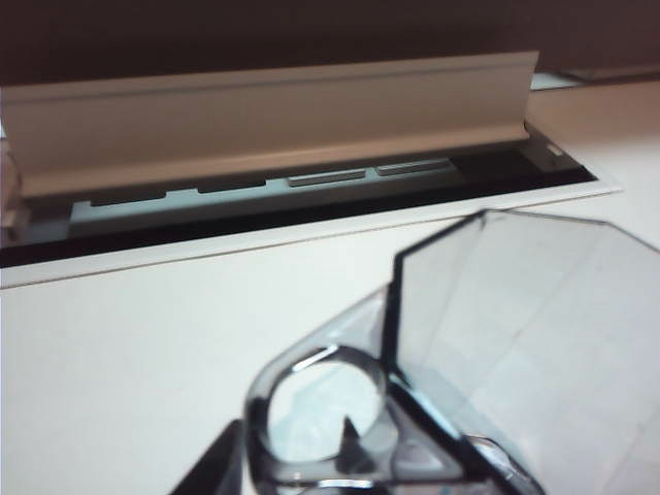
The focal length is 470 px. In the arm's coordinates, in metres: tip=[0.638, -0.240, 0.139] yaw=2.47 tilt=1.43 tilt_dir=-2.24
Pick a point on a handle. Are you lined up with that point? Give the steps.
Handle: pixel (321, 413)
Where the gripper would land if lowered vertically: below the picture
Gap right in the picture ≈ 0.003 m
Gap up in the picture ≈ 0.057 m
Picture right, in the arm's axes = (cos(yaw), sin(yaw)) = (cos(2.47), sin(2.47)) = (-0.783, 0.622)
Picture up, in the arm's axes = (-sin(yaw), cos(yaw)) = (-0.622, -0.783)
Move = gap right × picture right + gap up × picture up = 0.003 × (-0.783, 0.622) + 0.057 × (-0.622, -0.783) = (-0.038, -0.043) m
Goal = tip + move = (0.638, -0.240) + (-0.038, -0.043) = (0.600, -0.283) m
Length of the move = √((-0.038)² + (-0.043)²) = 0.057 m
Lined up (within 0.02 m)? 0.057 ≥ 0.02, so no
